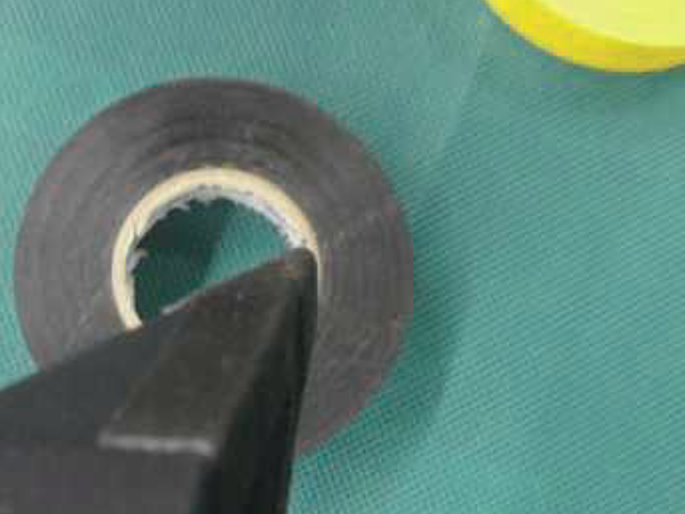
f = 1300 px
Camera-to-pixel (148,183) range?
230 mm
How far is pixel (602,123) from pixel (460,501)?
81 mm
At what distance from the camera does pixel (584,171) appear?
261 mm
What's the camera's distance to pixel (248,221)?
251 mm
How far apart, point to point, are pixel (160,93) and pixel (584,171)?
87 mm
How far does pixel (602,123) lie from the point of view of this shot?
263 mm
